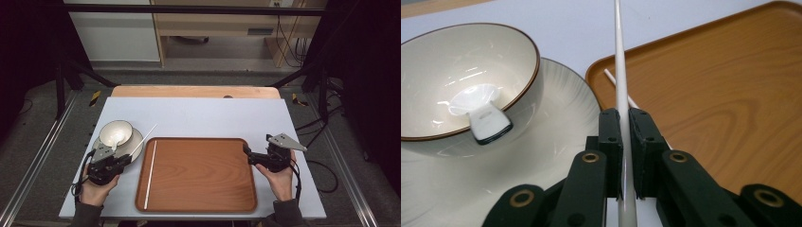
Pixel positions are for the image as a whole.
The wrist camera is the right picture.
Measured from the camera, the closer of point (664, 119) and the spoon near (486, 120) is the spoon near (486, 120).
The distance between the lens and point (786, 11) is 33 centimeters.
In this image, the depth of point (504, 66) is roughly 18 centimeters.
